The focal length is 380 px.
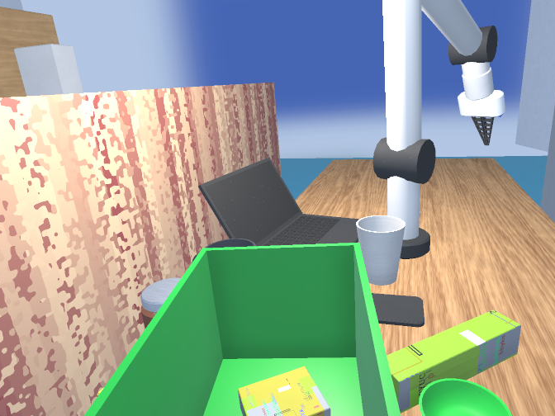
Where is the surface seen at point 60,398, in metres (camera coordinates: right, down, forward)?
(-0.418, 0.368, 0.755)

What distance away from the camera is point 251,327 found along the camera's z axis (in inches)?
20.31

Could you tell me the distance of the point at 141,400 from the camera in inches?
12.15

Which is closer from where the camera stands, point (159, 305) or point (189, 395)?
point (189, 395)

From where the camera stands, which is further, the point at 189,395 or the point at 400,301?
the point at 400,301

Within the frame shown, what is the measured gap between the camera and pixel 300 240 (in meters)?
0.887

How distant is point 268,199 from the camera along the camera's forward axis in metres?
0.980

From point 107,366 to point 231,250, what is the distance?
1.919ft

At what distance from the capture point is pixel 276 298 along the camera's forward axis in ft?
1.632

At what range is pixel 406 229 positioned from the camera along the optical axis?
781 millimetres

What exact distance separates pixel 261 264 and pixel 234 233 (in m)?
0.357

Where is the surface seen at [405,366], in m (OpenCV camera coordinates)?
(0.146, 0.182, 0.429)

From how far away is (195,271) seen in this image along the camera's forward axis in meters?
0.443

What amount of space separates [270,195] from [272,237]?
126 millimetres

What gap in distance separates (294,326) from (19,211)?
20.15 inches

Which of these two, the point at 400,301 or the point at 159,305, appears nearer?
the point at 159,305

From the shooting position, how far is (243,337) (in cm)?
52.2
